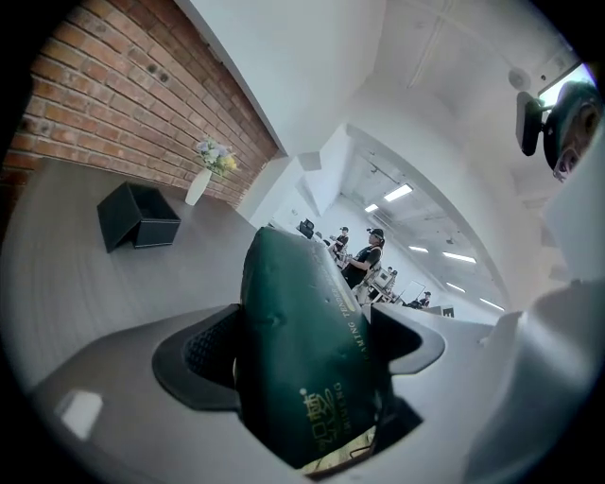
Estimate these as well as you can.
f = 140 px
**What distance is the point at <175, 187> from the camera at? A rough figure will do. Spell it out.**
sixty-two centimetres

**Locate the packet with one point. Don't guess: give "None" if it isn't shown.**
<302, 349>

